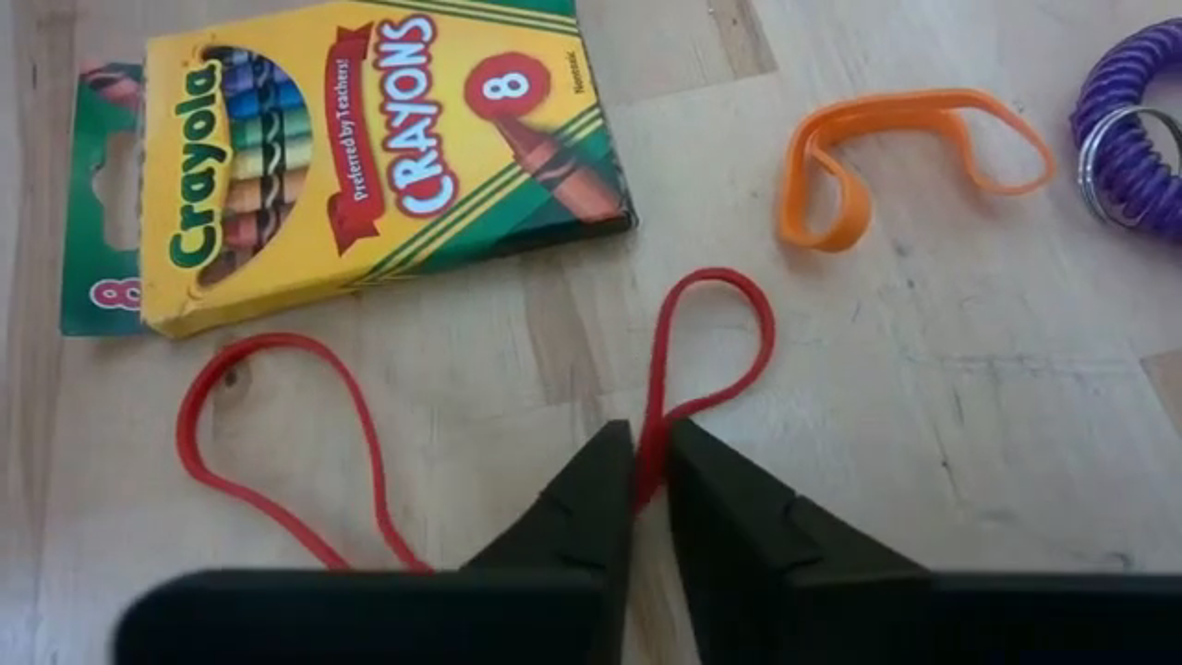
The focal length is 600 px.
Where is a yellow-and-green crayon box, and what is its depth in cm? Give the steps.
Location: (351, 150)
Edges: (143, 193), (594, 86)
Apparent span = √((594 − 143)² + (193 − 86)²) = 464 px
True span ≈ 9.6 cm
Depth = focal length × true span ÷ apparent span = 600 × 9.6 ÷ 464 = 12.4 cm
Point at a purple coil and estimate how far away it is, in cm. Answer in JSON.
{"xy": [1131, 137], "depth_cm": 11.8}
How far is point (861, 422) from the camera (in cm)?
11.3
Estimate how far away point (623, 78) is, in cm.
13.6
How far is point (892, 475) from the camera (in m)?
0.110
